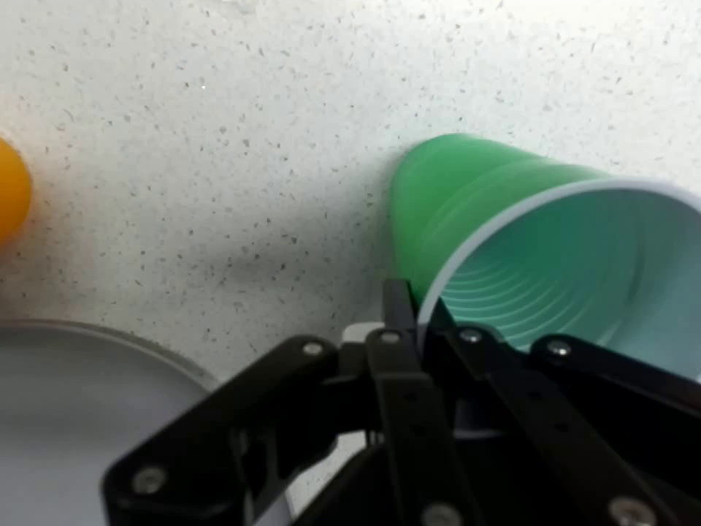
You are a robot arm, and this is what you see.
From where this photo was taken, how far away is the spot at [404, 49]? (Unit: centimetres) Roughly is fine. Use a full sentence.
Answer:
Measured from the camera, the spot at [404, 49] is 24 centimetres away.
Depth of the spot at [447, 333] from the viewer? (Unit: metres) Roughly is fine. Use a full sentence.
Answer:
The distance between the lens and the spot at [447, 333] is 0.13 metres.
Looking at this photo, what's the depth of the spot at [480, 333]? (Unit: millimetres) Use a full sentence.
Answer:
The distance between the lens and the spot at [480, 333] is 133 millimetres.
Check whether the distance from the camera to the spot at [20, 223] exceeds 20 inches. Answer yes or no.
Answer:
no
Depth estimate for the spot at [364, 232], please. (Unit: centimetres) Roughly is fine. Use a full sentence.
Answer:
Relative to the camera, the spot at [364, 232] sits at a depth of 26 centimetres.
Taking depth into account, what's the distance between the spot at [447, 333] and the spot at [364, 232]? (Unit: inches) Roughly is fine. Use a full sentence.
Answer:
In the real scene, the spot at [447, 333] and the spot at [364, 232] are separated by 5 inches, point to point.
